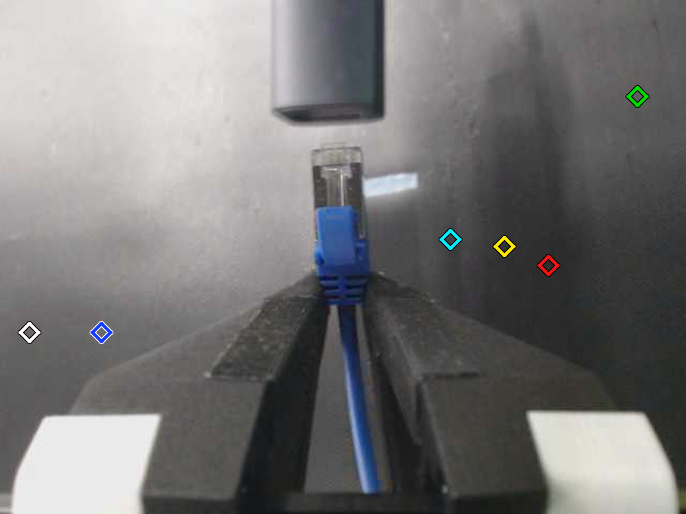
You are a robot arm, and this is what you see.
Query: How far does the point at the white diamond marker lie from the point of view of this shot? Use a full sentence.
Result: The point at the white diamond marker appears at a camera distance of 24.5 cm.
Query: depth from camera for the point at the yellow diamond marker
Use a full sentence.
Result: The point at the yellow diamond marker has a depth from the camera of 22.7 cm.
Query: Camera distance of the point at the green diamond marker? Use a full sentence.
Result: Looking through the camera, the point at the green diamond marker is about 23.4 cm away.
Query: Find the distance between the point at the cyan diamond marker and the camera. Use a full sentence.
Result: The distance from the camera to the point at the cyan diamond marker is 23.1 cm.
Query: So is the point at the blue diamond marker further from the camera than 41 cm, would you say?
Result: No
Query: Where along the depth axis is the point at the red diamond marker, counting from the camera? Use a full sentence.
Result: In this image, the depth of the point at the red diamond marker is roughly 22.3 cm.
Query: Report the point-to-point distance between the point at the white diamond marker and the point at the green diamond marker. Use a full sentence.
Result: Taking depth into account, the point at the white diamond marker and the point at the green diamond marker are 22.4 cm apart.
